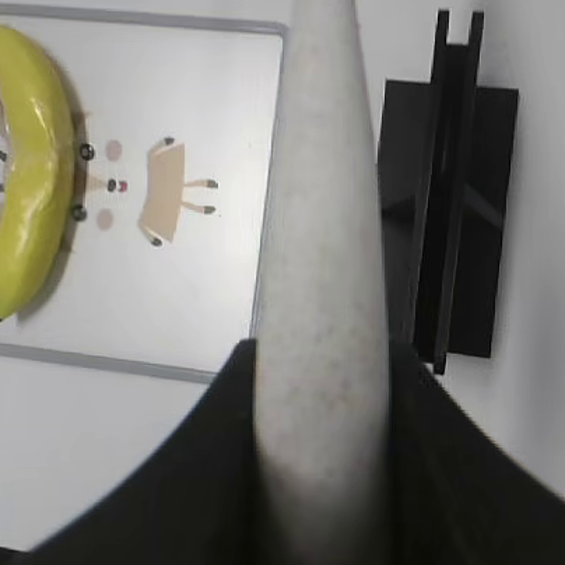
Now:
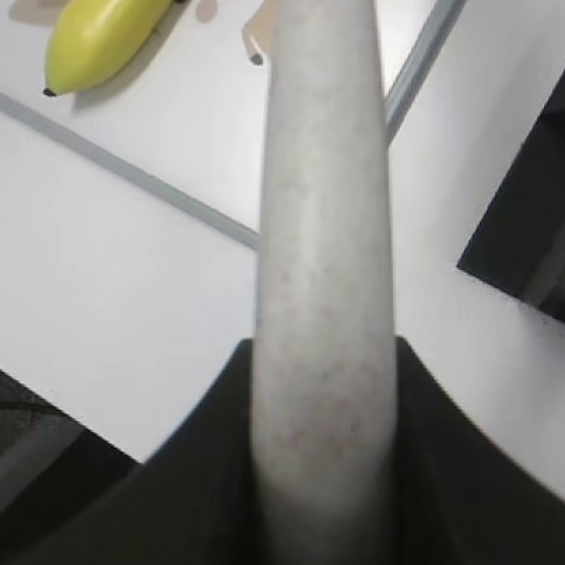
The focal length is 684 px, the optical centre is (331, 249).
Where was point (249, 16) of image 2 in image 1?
[139, 213]
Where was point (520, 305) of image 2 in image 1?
hidden
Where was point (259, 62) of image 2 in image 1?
[158, 243]
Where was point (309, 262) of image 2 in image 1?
moved
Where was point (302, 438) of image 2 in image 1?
moved
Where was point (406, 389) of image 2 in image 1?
on the gripper
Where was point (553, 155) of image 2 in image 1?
[391, 237]
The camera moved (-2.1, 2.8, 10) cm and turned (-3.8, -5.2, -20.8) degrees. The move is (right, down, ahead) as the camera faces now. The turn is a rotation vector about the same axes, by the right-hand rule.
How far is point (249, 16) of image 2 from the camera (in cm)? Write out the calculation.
Match in image 1: (139, 213)
Lens distortion: small
Without the rotation = (139, 213) rotated by (3.8, 5.2, 20.8) degrees = (235, 115)
Parallax in y = 115 - 16 = 99 px
Pixels from centre = 115 - 249 = -134 px
Depth = (focal length * move down - pixels from centre * move ahead) / parallax = (684 * 2.8 - (-134) * 10) / 99 = (1915.2 - (-1340)) / 99 = 3255.2 / 99 = 32.9 cm
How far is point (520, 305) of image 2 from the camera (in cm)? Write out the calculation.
Match in image 1: hidden, so can't triangulate
Depth by eye ≈ 30.8 cm
